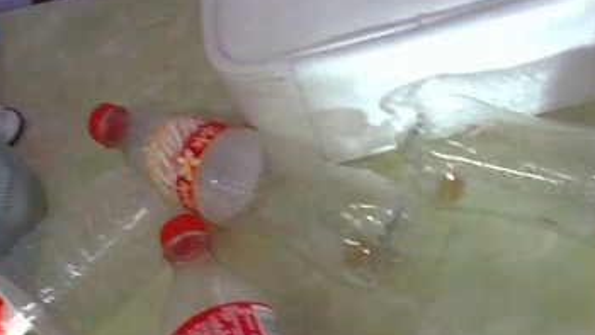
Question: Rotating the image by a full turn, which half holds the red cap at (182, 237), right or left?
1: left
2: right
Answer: 1

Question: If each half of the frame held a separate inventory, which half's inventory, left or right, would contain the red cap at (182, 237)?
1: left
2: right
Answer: 1

